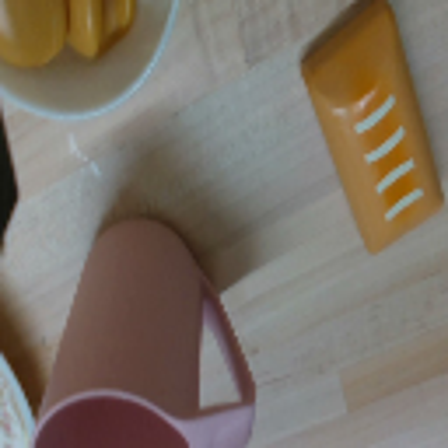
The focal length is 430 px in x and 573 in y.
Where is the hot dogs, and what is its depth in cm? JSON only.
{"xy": [78, 26], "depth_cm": 19.2}
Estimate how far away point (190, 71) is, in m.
0.23
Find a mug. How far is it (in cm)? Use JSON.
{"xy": [141, 341], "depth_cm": 19.2}
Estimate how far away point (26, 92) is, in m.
0.18
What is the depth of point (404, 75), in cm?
21.7
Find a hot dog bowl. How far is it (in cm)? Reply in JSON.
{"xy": [78, 61], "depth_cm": 19.8}
